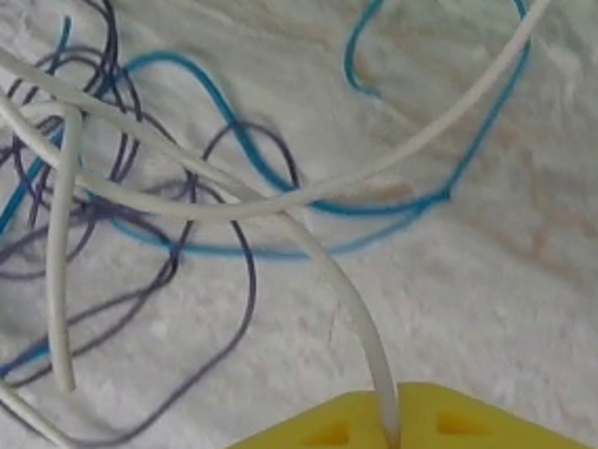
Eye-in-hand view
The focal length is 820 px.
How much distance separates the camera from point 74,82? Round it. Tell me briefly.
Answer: In camera coordinates, point 74,82 has a depth of 11 inches.
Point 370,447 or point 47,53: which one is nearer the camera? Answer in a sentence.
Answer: Measured from the camera, the closer of point 370,447 and point 47,53 is point 370,447.
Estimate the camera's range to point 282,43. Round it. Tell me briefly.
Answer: The camera's distance to point 282,43 comes out to 10 inches.
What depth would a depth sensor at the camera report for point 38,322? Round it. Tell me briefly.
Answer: The camera is separated from point 38,322 by 11 inches.
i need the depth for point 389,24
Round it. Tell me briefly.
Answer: The z-distance from the camera to point 389,24 is 10 inches.
